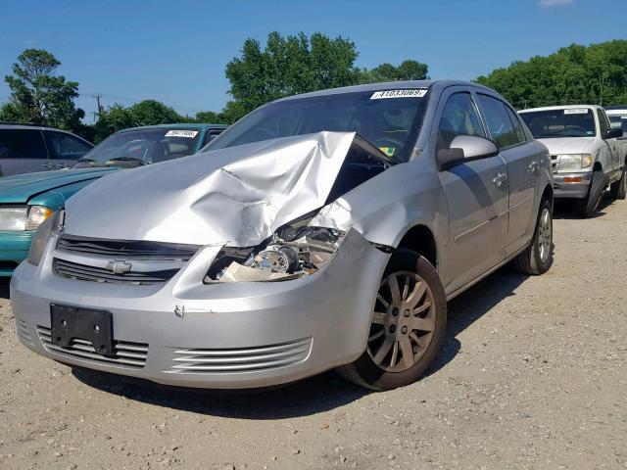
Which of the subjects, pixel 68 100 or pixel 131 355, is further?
pixel 68 100

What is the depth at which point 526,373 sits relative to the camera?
3404mm

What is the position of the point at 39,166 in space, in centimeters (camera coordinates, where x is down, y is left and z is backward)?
(-89, 359, -801)

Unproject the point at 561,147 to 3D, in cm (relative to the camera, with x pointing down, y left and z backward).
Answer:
(-134, -378, -929)

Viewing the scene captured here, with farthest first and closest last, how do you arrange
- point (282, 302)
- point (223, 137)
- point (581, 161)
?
point (581, 161), point (223, 137), point (282, 302)

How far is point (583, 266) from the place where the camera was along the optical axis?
604 cm

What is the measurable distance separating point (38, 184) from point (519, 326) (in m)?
3.91

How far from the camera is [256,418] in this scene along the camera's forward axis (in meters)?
2.94

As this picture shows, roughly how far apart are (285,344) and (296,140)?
1.11 metres

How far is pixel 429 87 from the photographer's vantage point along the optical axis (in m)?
4.09

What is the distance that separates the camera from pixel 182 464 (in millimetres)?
2543

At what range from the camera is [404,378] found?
316 centimetres

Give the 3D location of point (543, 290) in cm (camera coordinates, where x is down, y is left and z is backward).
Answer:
(47, -196, -519)

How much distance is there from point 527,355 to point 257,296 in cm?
197

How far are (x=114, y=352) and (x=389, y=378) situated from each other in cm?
135

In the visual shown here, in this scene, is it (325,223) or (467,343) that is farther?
(467,343)

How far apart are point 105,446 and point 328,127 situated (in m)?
2.32

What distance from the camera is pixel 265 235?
279 centimetres

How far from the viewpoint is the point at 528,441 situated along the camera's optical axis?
105 inches

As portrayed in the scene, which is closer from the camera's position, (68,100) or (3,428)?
(3,428)

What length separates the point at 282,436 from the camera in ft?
9.08

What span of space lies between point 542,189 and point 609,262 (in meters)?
1.42

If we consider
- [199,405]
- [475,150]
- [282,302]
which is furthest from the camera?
[475,150]
